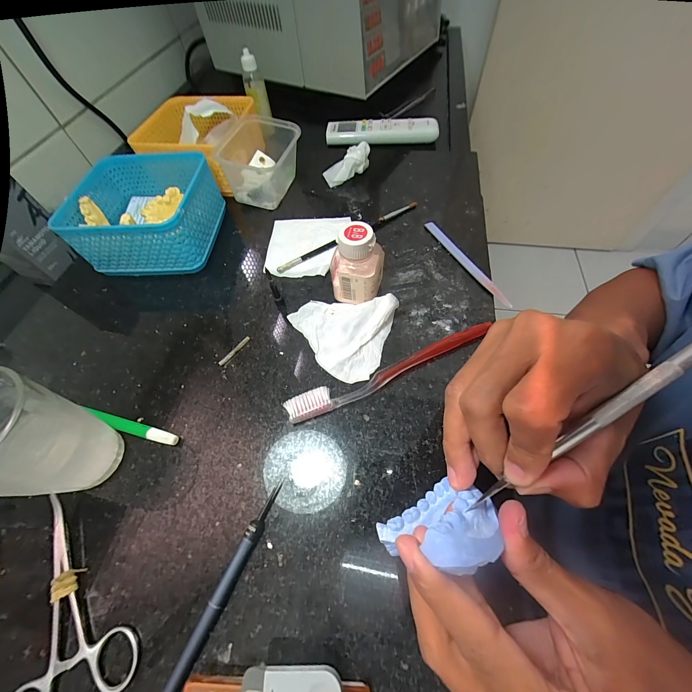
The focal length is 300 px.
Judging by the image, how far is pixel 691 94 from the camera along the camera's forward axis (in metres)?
0.945

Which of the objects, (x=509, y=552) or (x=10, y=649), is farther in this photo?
(x=10, y=649)

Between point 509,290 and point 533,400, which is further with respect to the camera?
point 509,290

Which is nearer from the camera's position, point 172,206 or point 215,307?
point 215,307

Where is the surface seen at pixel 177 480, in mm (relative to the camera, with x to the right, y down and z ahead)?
(-125, 99, 218)

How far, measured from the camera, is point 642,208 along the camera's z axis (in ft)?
3.684

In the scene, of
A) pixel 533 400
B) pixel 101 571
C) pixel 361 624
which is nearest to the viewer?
pixel 533 400

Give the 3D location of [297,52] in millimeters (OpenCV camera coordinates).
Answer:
(-82, -501, 503)

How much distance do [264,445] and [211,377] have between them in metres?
0.081

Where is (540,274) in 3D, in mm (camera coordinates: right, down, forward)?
(935, -343, 1421)

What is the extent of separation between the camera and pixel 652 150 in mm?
1036

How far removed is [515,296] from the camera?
60.74 inches

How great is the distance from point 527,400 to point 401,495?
124 millimetres

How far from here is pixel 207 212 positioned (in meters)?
0.335

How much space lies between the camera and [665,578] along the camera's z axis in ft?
0.652

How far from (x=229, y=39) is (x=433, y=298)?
60.5 cm

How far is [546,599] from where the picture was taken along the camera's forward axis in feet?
0.432

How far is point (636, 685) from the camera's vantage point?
0.373ft

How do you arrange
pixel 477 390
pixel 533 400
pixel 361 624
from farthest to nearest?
pixel 361 624 → pixel 477 390 → pixel 533 400

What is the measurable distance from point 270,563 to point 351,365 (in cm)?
15.0

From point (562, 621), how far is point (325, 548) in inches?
4.93

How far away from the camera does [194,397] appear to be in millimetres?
252

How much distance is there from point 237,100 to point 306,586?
0.538 m
